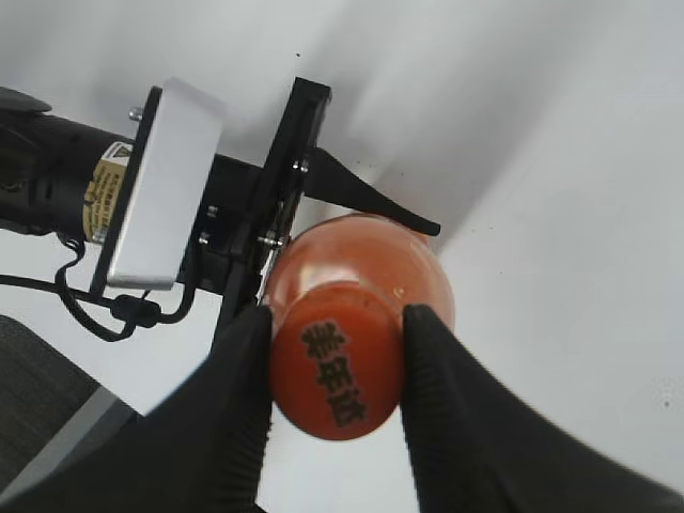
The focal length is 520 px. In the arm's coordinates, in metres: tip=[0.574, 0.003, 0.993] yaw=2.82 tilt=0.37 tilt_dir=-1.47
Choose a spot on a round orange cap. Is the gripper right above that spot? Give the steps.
Round orange cap: at (337, 374)
Going straight down, the gripper lands at: (339, 346)
Error right in the image ~ 0.001 m
Error up in the image ~ -0.001 m
Image right, in the arm's axes = (cos(yaw), sin(yaw)) = (cos(2.82), sin(2.82)) = (-0.949, 0.316)
Image up, in the arm's axes = (-sin(yaw), cos(yaw)) = (-0.316, -0.949)
Move = error right * image right + error up * image up = 0.001 * (-0.949, 0.316) + (-0.001) * (-0.316, -0.949) = (-0.001, 0.001) m
Goal = tip + move = (0.574, 0.003) + (-0.001, 0.001) = (0.573, 0.004) m
Distance to move = sqrt((-0.001)**2 + 0.001**2) = 0.001 m
Lined up (within 0.02 m)? 0.001 < 0.02, so yes
